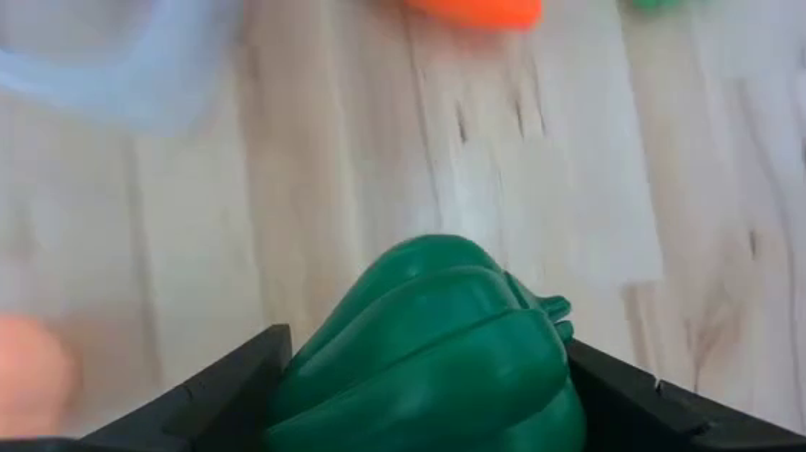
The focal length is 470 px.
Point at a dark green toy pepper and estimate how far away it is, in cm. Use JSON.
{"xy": [430, 415], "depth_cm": 6.9}
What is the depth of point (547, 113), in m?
0.204
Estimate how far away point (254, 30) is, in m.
0.197
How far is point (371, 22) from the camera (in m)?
0.201
